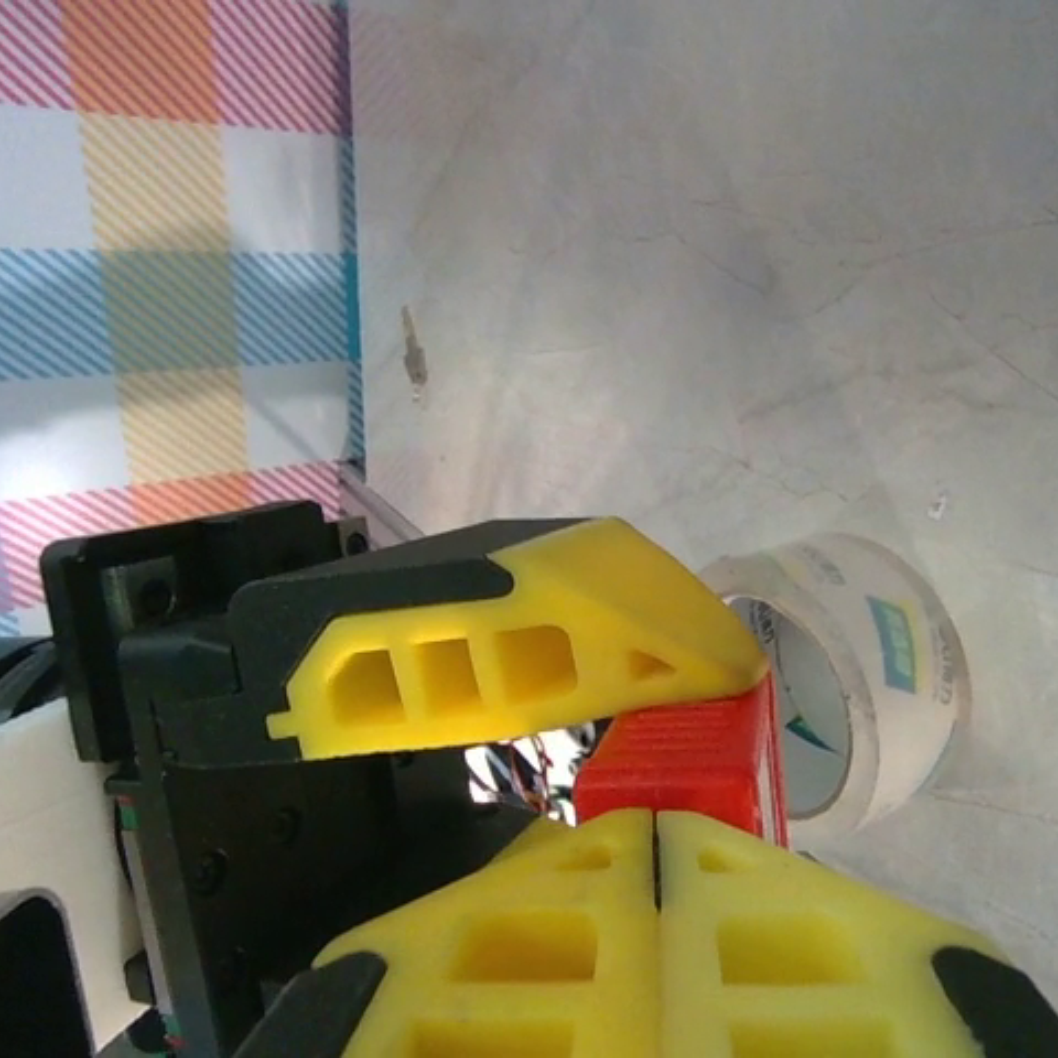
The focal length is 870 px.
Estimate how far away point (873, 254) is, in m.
0.284
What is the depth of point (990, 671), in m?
0.277
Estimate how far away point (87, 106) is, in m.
0.566
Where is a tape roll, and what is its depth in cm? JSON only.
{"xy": [860, 640], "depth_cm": 26.3}
